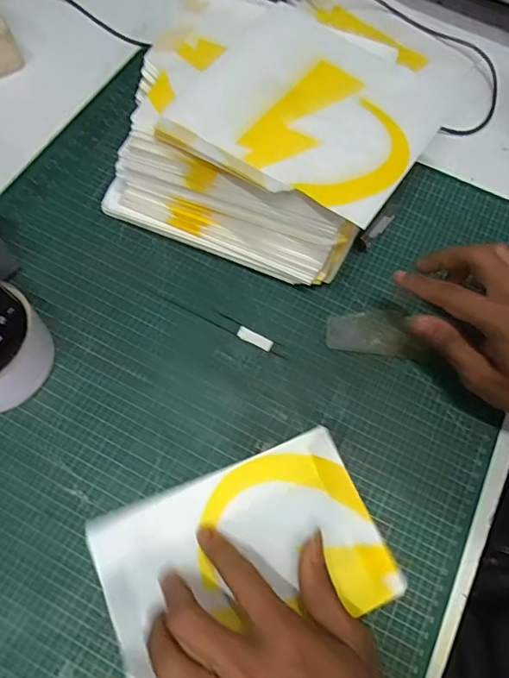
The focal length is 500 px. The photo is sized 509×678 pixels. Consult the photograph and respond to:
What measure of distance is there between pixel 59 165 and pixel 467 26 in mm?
478

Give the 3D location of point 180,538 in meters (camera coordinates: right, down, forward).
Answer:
(-0.048, 0.130, 0.322)

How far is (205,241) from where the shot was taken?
405mm

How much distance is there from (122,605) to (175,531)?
52 mm

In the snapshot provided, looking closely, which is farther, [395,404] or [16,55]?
[16,55]

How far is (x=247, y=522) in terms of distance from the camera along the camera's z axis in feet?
1.08

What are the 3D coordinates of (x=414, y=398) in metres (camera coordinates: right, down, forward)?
(0.120, 0.044, 0.373)

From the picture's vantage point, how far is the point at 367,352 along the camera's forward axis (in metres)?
0.39

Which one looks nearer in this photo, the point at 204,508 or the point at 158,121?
the point at 204,508

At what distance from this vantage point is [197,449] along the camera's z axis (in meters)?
0.35

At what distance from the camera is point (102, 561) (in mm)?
312

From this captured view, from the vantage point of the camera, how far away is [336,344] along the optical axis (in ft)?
1.27

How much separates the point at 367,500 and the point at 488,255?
0.639ft

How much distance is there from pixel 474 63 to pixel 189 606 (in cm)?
58.9

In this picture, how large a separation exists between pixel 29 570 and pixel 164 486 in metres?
0.10

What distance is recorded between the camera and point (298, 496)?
1.106 feet

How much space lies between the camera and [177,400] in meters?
0.36

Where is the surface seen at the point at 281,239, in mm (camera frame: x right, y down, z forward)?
(22, -79, 394)

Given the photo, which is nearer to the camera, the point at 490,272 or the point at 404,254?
the point at 490,272

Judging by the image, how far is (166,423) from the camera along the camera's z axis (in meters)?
0.35

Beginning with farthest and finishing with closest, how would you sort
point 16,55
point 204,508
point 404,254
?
point 16,55 > point 404,254 > point 204,508

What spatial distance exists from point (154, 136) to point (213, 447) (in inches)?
9.23

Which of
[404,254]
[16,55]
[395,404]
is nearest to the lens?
[395,404]
